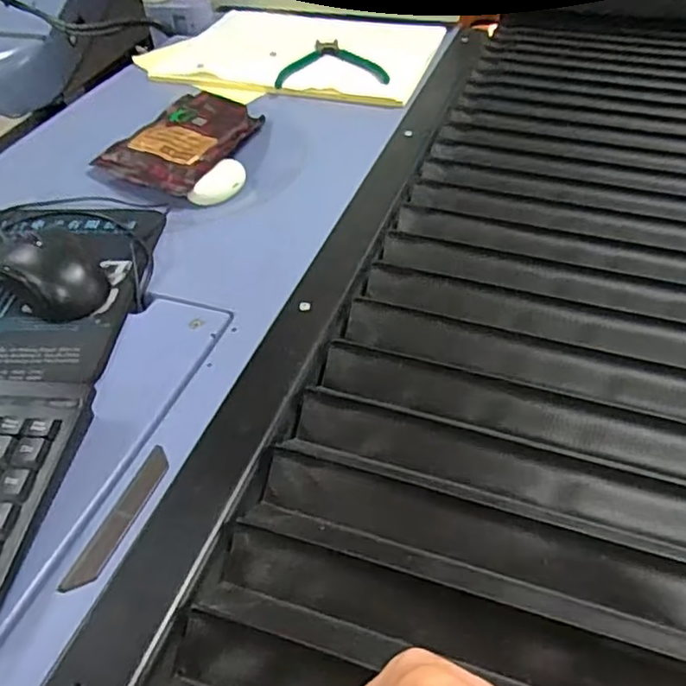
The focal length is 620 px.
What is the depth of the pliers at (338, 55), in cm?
73.7
